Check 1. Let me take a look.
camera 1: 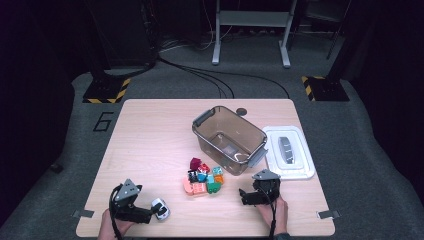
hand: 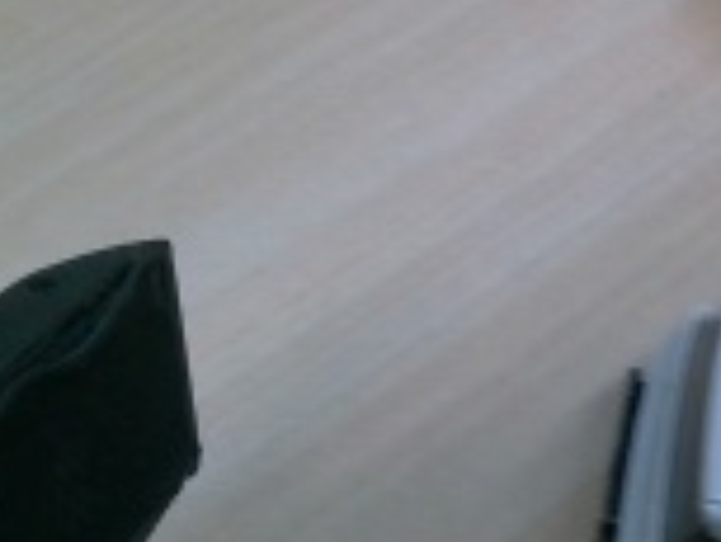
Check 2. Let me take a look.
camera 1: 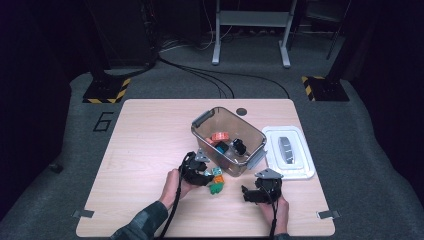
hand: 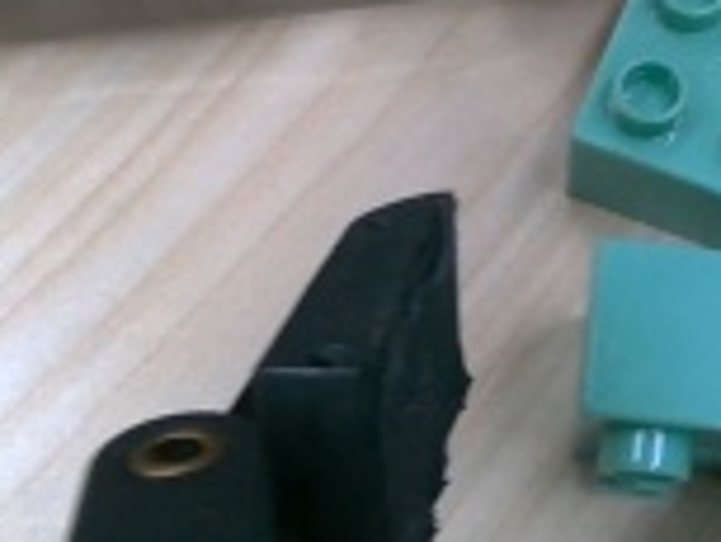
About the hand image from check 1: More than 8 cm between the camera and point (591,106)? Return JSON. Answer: {"answer": true}
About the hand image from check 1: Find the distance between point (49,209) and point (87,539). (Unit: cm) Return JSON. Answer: {"answer_cm": 11.0}
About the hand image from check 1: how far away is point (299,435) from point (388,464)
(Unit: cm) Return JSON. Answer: {"answer_cm": 1.4}
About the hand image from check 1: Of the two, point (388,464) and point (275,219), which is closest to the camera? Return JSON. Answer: {"answer": "point (388,464)"}
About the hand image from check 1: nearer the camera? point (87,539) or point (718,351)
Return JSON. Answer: {"answer": "point (87,539)"}
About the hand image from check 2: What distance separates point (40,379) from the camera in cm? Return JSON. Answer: {"answer_cm": 14.6}
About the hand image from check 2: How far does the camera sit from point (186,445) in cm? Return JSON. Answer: {"answer_cm": 7.5}
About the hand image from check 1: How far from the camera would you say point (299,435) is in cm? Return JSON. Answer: {"answer_cm": 15.6}
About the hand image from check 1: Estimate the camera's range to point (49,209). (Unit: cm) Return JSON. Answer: {"answer_cm": 18.1}
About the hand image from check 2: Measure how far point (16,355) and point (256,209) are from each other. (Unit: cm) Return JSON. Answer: {"answer_cm": 3.6}
